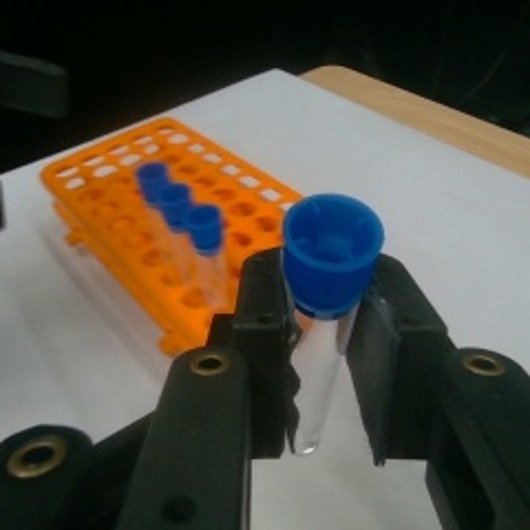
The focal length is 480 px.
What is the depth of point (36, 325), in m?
0.319
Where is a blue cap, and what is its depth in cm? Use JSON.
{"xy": [204, 215], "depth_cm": 20.5}
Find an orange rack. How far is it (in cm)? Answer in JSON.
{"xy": [87, 179], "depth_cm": 35.9}
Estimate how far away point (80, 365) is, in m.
0.294
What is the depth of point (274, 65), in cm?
146.3
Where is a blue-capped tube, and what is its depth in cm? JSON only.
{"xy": [334, 237], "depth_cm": 7.4}
